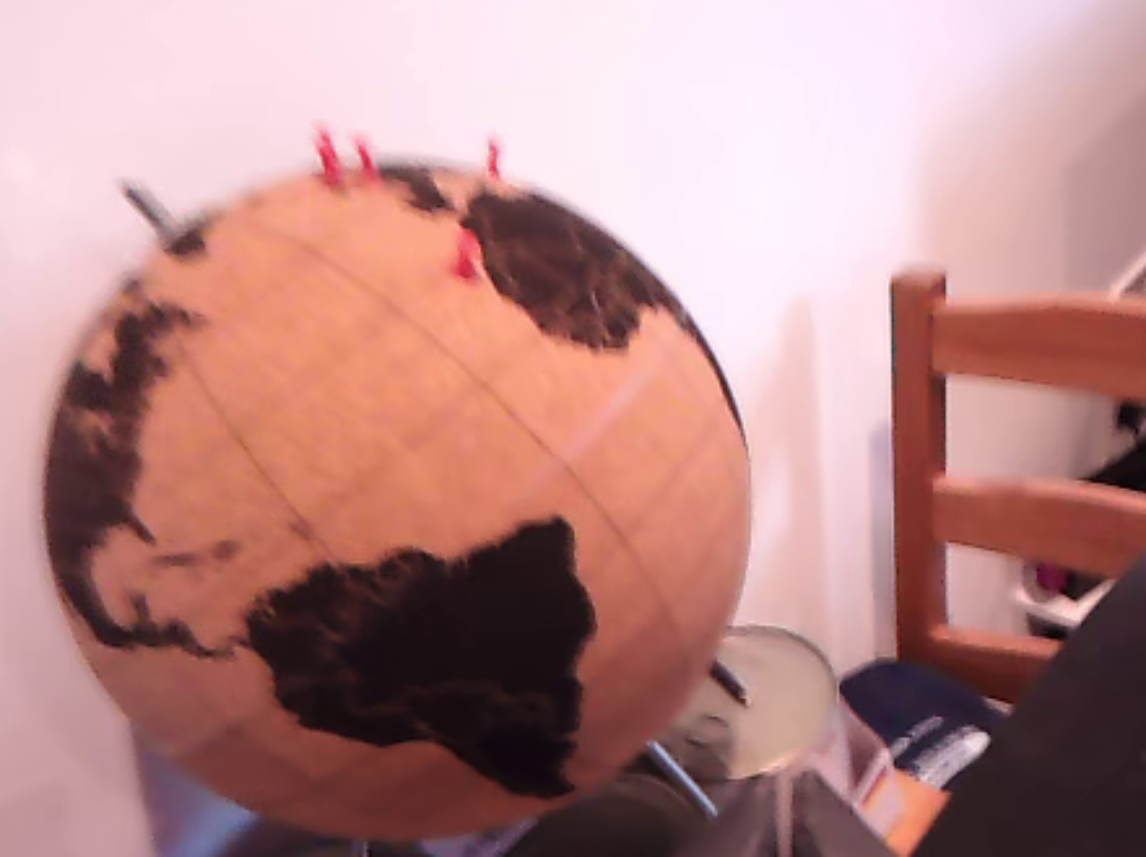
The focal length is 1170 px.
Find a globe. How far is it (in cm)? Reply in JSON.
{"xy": [401, 492], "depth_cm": 31.6}
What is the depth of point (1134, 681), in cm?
17.8
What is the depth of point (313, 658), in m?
0.33
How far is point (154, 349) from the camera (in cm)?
32.7
